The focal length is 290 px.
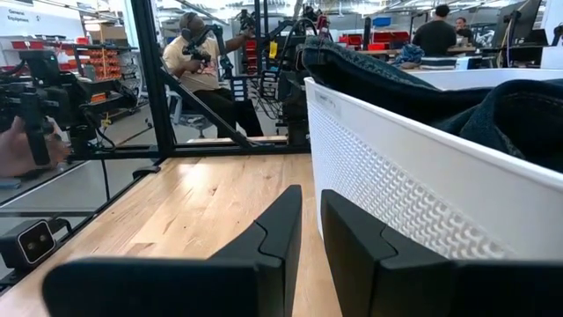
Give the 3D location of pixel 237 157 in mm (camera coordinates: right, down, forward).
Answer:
(-114, -7, 760)

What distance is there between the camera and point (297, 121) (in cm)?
74.8

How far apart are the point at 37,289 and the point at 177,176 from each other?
0.343 m

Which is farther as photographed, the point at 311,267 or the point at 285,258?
the point at 311,267

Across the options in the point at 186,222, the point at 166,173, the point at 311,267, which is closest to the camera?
the point at 311,267

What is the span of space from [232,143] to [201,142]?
0.361 feet

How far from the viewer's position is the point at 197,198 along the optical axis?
0.542 m

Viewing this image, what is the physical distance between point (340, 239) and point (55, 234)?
0.514m

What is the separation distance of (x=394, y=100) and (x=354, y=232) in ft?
0.520

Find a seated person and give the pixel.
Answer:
(208, 77)

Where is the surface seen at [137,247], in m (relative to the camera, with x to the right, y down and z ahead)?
(-0.203, 0.125, 0.402)

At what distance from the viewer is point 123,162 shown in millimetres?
788

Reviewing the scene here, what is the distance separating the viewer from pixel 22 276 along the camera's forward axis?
355mm

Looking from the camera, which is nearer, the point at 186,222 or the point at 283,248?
the point at 283,248

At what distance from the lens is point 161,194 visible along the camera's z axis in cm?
56.6

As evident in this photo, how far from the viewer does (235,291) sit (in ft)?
0.113

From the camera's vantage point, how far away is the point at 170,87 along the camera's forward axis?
0.733 meters

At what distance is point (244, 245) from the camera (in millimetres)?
63
